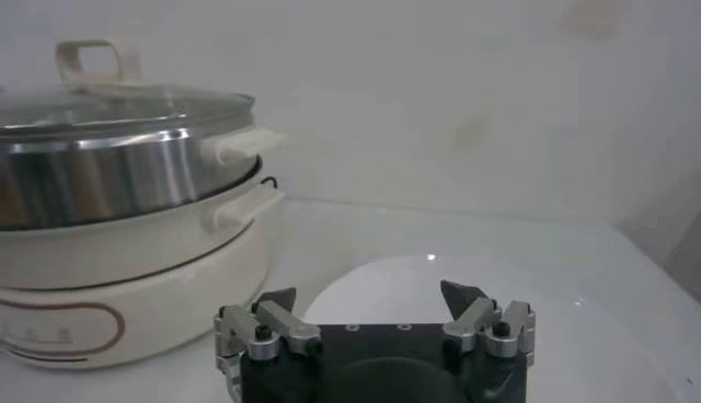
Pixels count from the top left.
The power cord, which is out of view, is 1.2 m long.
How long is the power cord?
1.2 m

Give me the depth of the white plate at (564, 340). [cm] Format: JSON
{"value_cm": 36.2}

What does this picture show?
A robot gripper faces a white surface with a round white plate on it and a cream and steel electric cooker to the left.

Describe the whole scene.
A cream electric cooker with a steel steamer section and a glass lid stands on the left of a white surface. A round white plate lies on the surface, with a pale wall behind it. The open metal jaws of a black gripper reach in from the bottom edge.

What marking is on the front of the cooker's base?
It has a brownish-red rounded outline around its control panel.

